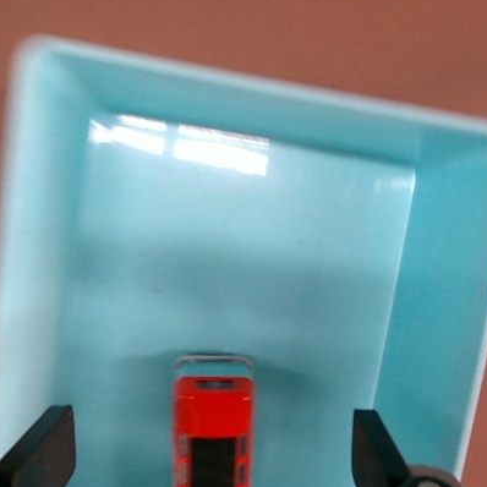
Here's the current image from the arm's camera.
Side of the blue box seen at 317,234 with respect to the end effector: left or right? Right.
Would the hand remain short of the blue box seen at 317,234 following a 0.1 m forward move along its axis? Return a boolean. True
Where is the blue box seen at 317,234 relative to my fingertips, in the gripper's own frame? 0.059 m right; 0.051 m up; 0.165 m forward.
